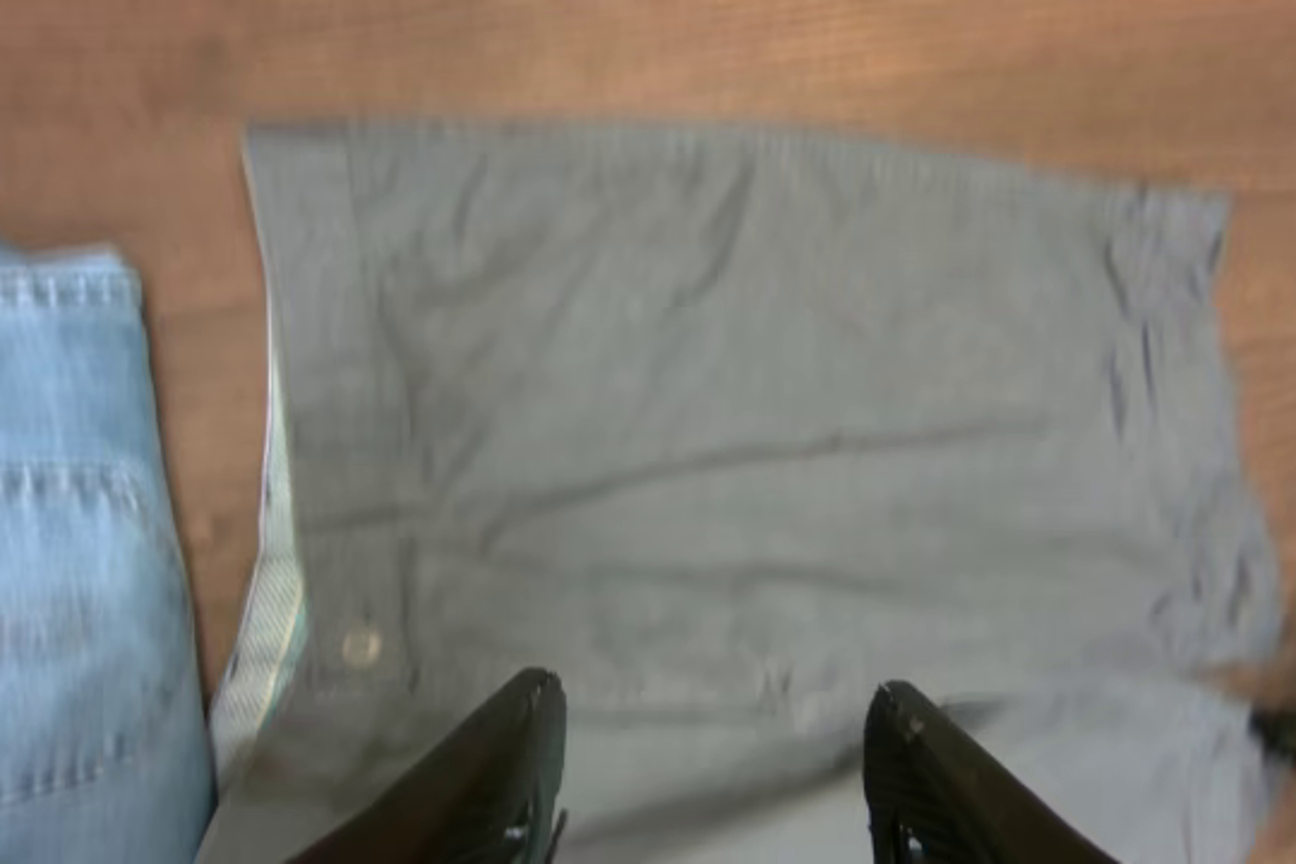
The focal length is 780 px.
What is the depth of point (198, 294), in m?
0.328
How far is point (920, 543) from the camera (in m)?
0.406
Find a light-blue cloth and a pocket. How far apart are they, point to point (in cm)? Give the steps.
Light-blue cloth: at (80, 754), depth ≈ 27.8 cm
Pocket: at (70, 601), depth ≈ 27.8 cm
Gap across the image ≈ 5.6 cm
Depth gap = 27.8 - 27.8 = 0.0 cm
Straight-line distance = √(gap across the image² + depth gap²) = √(5.6² + 0.0²) = 5.6 cm
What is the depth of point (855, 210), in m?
0.412
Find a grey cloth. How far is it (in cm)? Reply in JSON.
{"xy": [762, 404], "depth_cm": 39.0}
